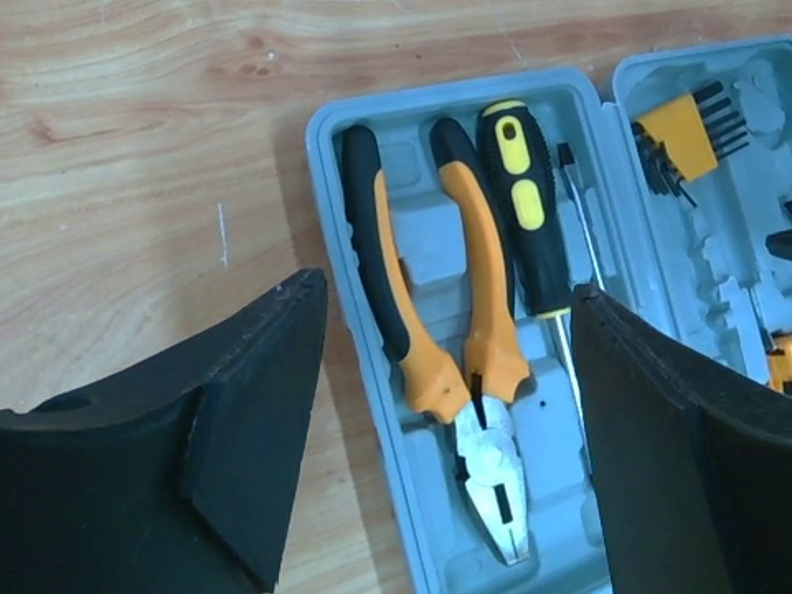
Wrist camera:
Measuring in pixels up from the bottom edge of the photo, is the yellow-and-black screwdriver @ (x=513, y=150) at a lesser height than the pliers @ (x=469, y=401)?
no
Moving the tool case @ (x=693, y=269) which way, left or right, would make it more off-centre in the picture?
right
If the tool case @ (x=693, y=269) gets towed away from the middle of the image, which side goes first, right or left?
right
